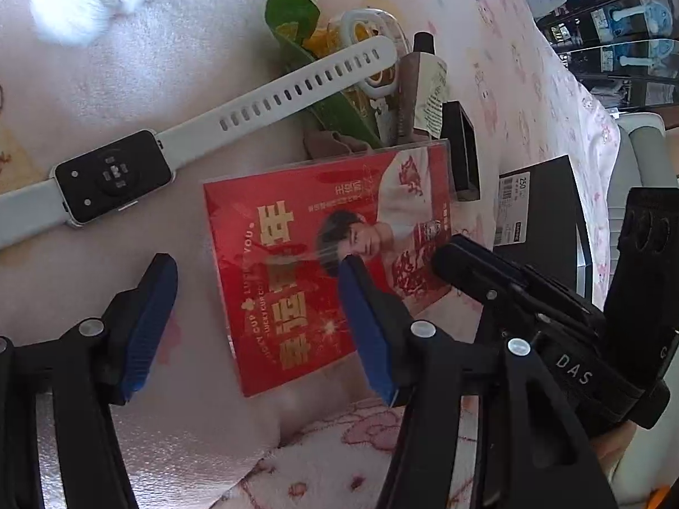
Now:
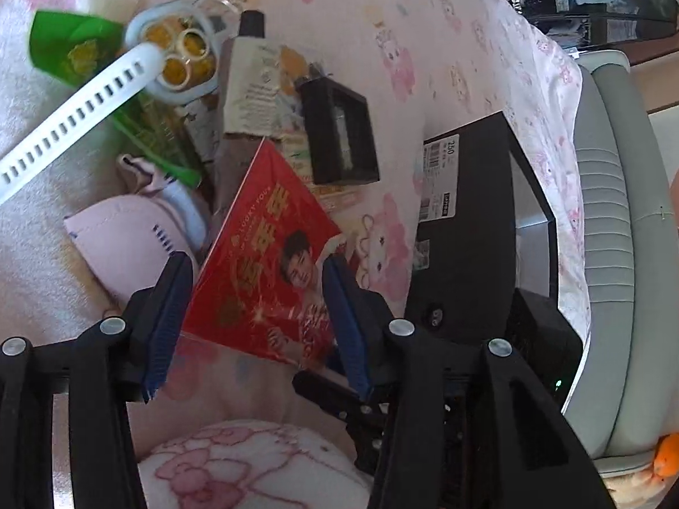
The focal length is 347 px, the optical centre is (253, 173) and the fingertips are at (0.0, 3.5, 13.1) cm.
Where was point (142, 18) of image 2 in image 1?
[350, 15]
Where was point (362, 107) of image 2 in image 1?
[472, 134]
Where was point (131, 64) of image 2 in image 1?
[369, 50]
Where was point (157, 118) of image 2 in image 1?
[361, 104]
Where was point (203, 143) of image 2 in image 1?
[384, 136]
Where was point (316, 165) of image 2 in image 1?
[454, 174]
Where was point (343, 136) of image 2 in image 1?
[466, 154]
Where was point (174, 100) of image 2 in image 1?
[371, 93]
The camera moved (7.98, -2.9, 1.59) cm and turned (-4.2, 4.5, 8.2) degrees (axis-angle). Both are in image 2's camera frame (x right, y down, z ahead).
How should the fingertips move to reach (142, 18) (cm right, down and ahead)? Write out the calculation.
Match in image 1: (350, 15)
Lens distortion: too large to triangulate
Depth ≈ 15.0 cm
Right of the camera ≈ -5.4 cm
Down from the camera ≈ -7.6 cm
From the fingertips = (right, down, depth) - fingertips = (-5.4, -7.6, 15.0) - (0.0, 3.5, 13.1) = (-5.4, -11.1, 1.9) cm
If I closed now, would that point be between the fingertips? no
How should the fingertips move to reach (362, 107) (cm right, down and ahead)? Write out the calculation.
Match in image 1: (472, 134)
Lens distortion: too large to triangulate
Depth ≈ 26.0 cm
Right of the camera ≈ 8.6 cm
Down from the camera ≈ -5.2 cm
From the fingertips = (right, down, depth) - fingertips = (8.6, -5.2, 26.0) - (0.0, 3.5, 13.1) = (8.6, -8.7, 12.9) cm
If I closed now, would that point be between the fingertips? no
